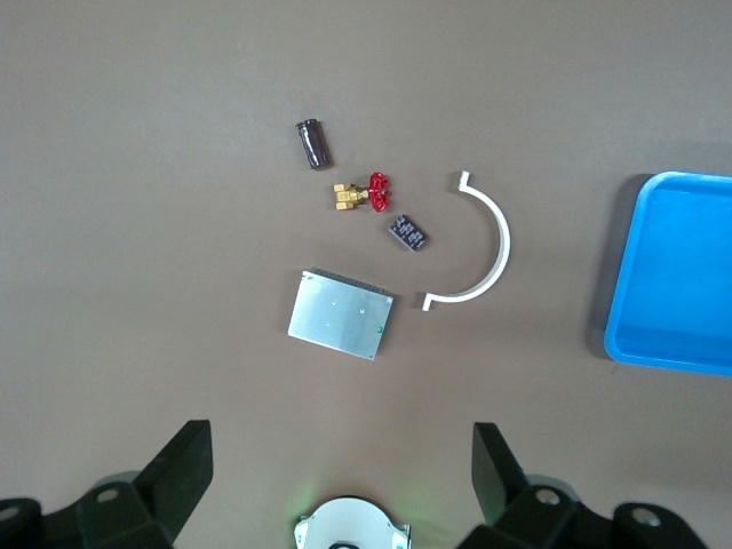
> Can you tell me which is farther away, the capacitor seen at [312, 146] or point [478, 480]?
capacitor seen at [312, 146]
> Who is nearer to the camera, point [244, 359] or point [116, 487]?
point [116, 487]
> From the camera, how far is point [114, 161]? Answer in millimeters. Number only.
638
